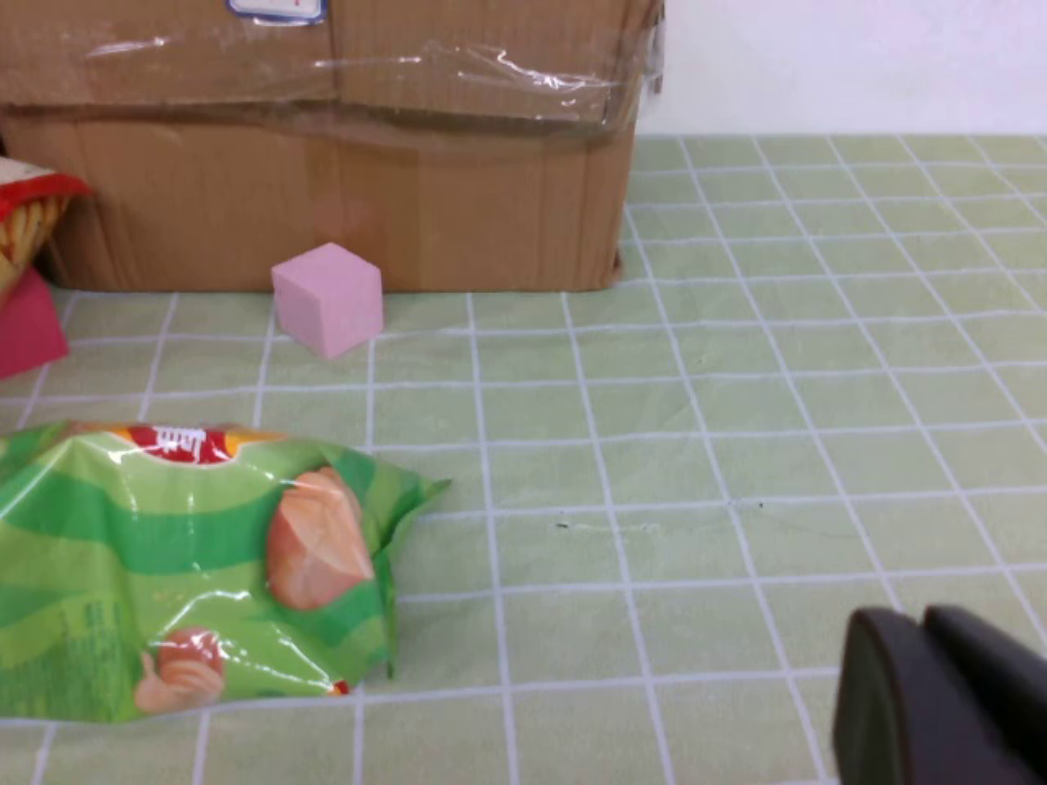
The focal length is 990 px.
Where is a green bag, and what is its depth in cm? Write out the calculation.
Position in the image: (164, 565)
Opposite edges: (220, 698), (225, 426)
Size in the image = √((225 − 220)² + (698 − 426)²) = 272 px
True size ≈ 8.9 cm
Distance from the camera = focal length × true size / size in the image = 990 × 8.9 / 272 = 32.4 cm
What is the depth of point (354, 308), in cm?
46.5
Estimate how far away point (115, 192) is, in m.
0.46
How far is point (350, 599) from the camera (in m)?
0.30
